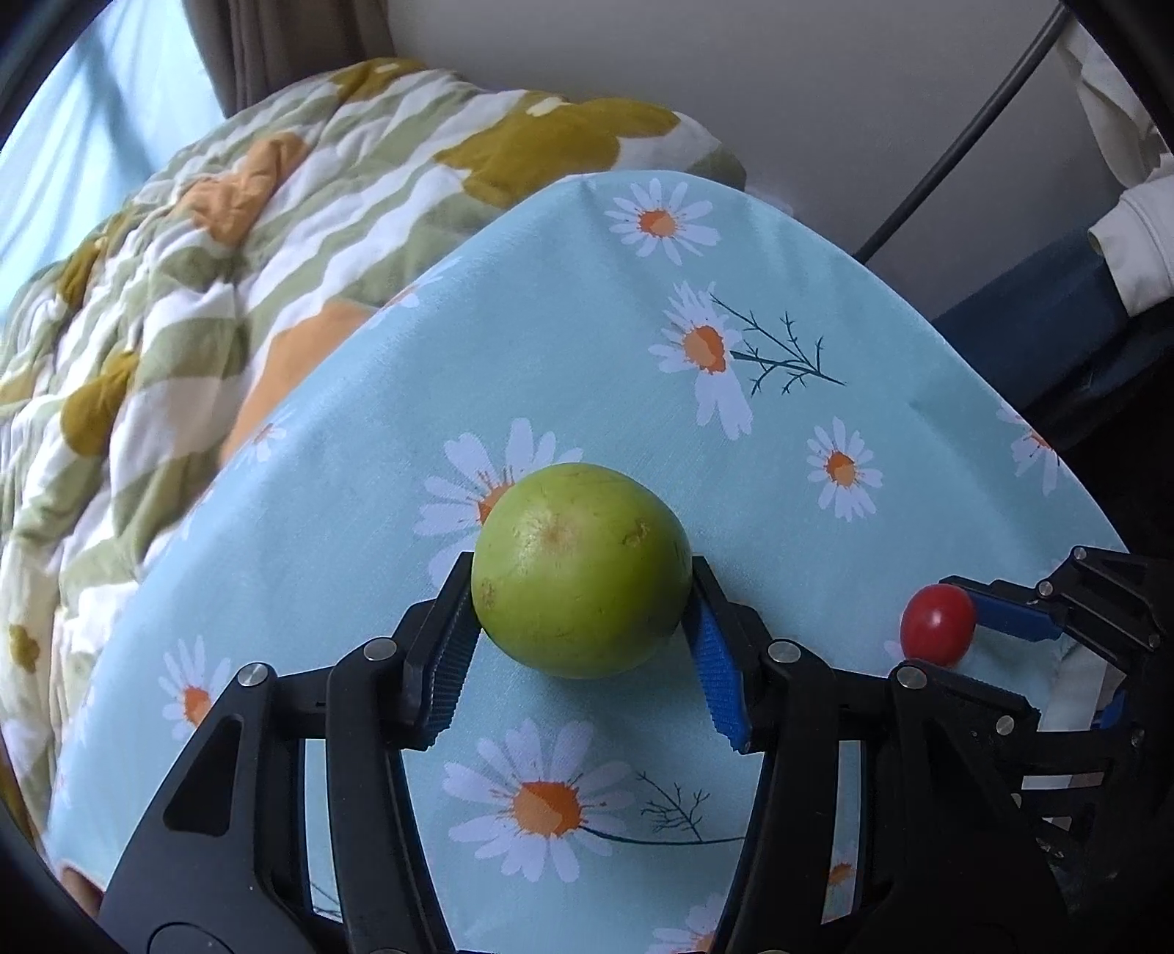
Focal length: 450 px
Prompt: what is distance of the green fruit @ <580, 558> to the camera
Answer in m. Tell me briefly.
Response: Its depth is about 0.085 metres.

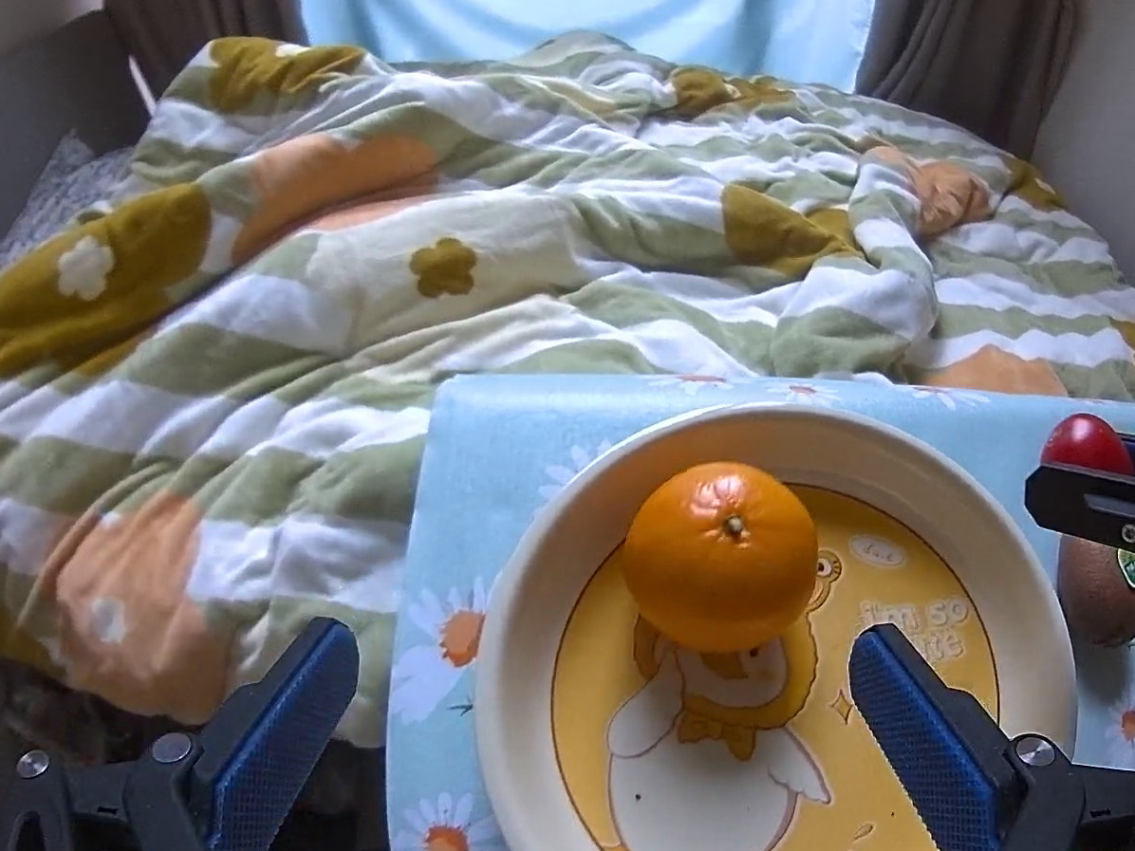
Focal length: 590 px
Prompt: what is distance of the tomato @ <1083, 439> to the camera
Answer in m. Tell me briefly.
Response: Its depth is about 0.125 metres.

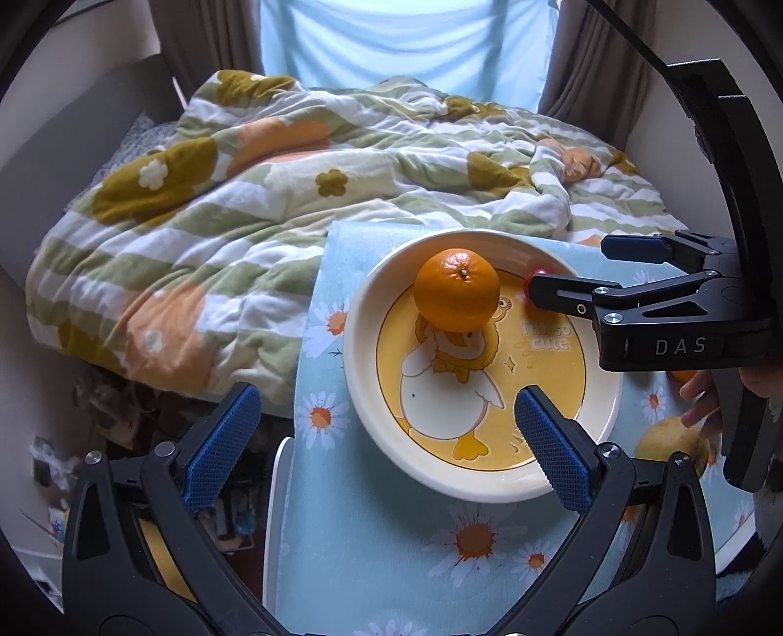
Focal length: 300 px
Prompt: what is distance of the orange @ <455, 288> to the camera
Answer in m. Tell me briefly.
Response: Its depth is about 0.182 metres.

